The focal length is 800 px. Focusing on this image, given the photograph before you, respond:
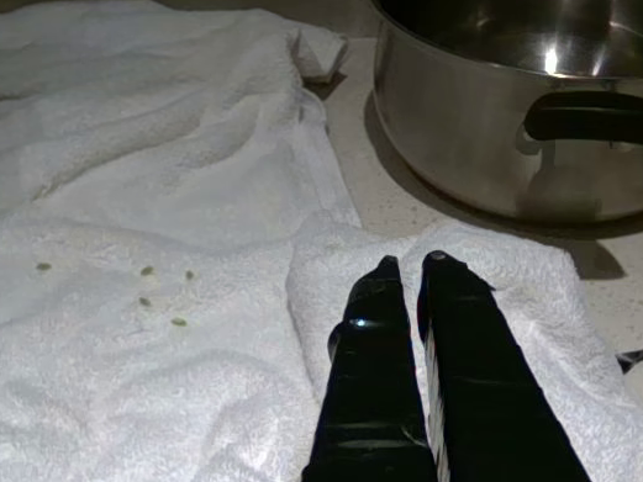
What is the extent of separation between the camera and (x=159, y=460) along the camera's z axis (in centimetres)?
36.2

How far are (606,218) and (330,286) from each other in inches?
7.60

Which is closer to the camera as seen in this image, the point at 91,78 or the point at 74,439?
the point at 74,439

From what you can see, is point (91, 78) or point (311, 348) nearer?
point (311, 348)

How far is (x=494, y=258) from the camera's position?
349 mm

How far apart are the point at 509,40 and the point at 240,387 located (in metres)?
0.364

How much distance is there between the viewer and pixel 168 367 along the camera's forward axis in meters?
0.406

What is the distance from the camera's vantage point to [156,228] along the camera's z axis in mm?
498

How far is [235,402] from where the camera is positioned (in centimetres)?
38.3

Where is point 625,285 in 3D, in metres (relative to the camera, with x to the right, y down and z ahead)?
(0.181, 0.027, 0.457)

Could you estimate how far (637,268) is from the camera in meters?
0.469

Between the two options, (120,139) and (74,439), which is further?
(120,139)

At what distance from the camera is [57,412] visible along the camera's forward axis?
386 mm

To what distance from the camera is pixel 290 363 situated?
405 millimetres

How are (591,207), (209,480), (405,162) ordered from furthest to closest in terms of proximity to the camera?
1. (405,162)
2. (591,207)
3. (209,480)

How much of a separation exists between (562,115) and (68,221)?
0.300m

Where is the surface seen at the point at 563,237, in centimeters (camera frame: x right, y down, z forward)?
(15.3, -0.1, 49.2)

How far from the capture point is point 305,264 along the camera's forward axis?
42.0 centimetres

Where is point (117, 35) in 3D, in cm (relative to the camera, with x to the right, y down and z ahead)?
(-16.4, -16.4, 66.7)

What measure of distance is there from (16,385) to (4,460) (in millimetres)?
48

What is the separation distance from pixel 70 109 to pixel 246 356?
0.276 metres

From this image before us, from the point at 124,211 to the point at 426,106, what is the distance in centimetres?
20.1

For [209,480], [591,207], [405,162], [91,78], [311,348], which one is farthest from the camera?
[91,78]
